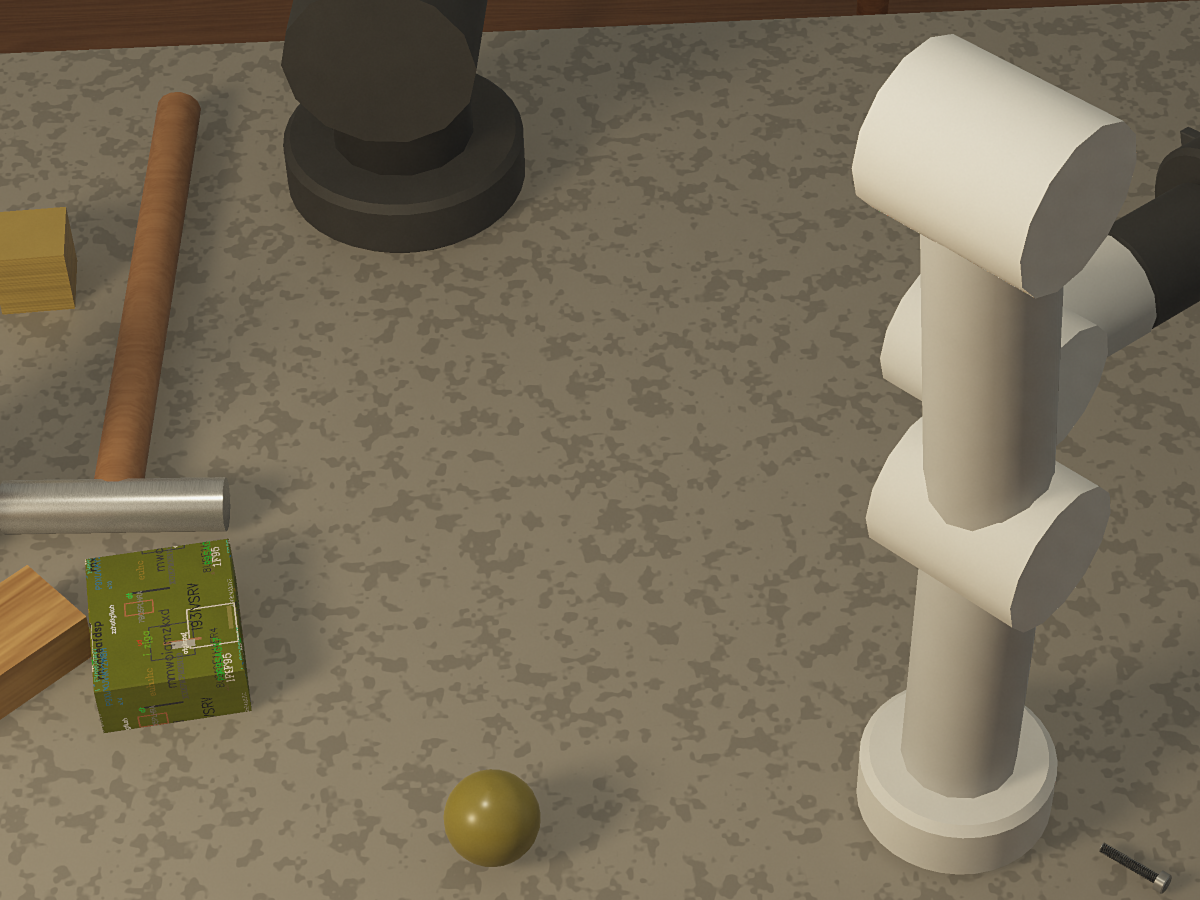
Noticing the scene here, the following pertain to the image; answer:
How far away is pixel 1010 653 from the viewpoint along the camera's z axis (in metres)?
1.139

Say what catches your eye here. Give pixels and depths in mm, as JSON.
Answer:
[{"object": "hammer", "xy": [135, 378], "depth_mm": 1410}, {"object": "ball", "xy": [492, 818], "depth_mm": 1199}]

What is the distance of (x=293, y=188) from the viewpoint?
4.988 feet

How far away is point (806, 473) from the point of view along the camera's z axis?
1390 mm

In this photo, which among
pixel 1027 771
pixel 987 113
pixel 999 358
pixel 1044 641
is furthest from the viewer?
pixel 1044 641

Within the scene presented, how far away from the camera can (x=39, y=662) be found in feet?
4.230

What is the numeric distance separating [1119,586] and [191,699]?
446 millimetres

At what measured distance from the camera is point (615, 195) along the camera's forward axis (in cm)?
153.9

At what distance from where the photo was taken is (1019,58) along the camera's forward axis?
5.305ft

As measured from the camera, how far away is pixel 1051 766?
1.218 m

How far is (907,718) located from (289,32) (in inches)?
19.31

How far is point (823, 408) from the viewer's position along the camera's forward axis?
4.663 ft

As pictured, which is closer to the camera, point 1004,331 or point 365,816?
point 1004,331

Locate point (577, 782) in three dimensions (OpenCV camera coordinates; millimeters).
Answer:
(-10, 151, 1259)

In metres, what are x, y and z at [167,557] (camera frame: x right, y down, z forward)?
(-0.206, 0.051, 1.316)

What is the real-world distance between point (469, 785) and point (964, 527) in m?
0.264

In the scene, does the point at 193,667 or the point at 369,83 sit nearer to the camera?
the point at 193,667

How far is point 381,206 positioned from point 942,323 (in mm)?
553
